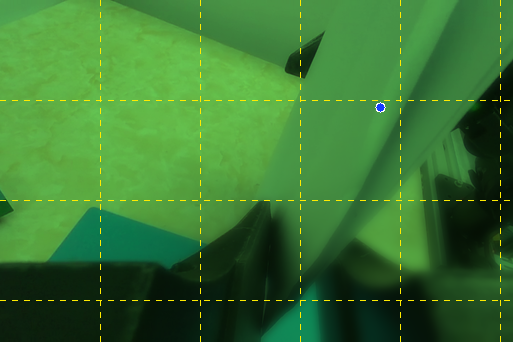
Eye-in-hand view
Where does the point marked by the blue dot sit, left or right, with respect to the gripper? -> right
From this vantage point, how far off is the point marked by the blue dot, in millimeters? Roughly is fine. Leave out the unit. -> 73
